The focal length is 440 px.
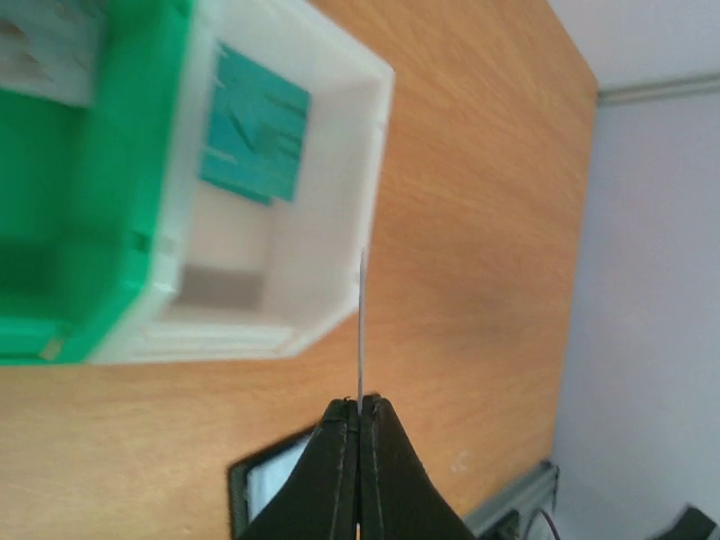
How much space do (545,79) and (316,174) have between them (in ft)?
1.66

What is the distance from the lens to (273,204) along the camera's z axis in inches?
11.48

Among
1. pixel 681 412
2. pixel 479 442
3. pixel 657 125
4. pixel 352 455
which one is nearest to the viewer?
pixel 352 455

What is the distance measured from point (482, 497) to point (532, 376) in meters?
0.21

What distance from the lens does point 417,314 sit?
43.8 centimetres

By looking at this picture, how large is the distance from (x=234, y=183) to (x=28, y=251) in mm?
102

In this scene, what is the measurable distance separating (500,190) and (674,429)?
1.783ft

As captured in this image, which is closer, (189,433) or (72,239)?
(72,239)

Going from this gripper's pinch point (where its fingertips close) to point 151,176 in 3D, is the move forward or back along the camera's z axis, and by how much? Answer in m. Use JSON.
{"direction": "forward", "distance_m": 0.064}

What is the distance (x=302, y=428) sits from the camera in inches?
13.22

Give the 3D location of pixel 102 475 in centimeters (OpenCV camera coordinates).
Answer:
(-13.4, 11.1, 23.1)

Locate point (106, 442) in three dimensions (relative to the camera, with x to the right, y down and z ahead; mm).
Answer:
(-132, 93, 231)

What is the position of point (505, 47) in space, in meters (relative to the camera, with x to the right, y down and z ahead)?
(0.179, -0.263, 0.524)

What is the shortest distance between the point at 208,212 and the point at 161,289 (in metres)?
0.10

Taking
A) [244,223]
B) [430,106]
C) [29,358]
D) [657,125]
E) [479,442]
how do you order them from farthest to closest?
[657,125] > [479,442] > [430,106] > [244,223] > [29,358]

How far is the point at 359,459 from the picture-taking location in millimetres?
72

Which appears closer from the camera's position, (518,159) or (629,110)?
(518,159)

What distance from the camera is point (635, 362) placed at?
0.78 metres

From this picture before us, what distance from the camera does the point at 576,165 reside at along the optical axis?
767 mm

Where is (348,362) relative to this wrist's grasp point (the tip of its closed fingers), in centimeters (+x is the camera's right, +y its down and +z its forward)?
(-0.8, 4.6, 27.3)

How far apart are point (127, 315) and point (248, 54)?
156 mm

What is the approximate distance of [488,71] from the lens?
0.50 meters

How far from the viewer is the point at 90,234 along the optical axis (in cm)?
17.7

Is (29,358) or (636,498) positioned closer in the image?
(29,358)

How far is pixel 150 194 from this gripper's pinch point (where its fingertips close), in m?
0.12

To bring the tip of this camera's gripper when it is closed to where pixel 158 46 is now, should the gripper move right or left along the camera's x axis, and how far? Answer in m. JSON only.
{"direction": "left", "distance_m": 0.073}

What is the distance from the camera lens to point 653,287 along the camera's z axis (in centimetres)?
76.7
